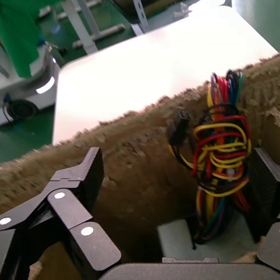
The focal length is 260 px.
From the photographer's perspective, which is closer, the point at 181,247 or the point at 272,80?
the point at 272,80

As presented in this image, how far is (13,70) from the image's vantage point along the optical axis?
5.869ft

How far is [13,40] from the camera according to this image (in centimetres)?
116.2

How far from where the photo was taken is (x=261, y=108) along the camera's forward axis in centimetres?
18.5

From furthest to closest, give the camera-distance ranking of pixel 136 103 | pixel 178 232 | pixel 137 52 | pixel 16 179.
pixel 137 52, pixel 136 103, pixel 178 232, pixel 16 179

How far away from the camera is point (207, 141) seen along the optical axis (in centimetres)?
16.7

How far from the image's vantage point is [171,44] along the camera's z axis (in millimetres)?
737

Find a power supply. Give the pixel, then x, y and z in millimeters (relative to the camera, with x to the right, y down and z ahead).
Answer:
(184, 239), at (42, 93, 235)

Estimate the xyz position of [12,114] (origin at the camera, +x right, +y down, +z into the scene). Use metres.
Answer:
(-0.886, -0.177, 1.844)

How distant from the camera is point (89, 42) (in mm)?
1340

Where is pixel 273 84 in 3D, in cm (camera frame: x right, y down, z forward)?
(9.7, -4.0, 17.8)

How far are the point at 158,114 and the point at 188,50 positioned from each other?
570mm

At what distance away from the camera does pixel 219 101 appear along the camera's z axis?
158 mm

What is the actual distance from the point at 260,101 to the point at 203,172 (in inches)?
2.69

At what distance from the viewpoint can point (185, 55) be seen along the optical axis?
0.683 m

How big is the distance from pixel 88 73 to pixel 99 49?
5.182 feet

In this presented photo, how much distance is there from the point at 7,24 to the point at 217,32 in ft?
3.017

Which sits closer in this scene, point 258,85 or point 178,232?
point 258,85
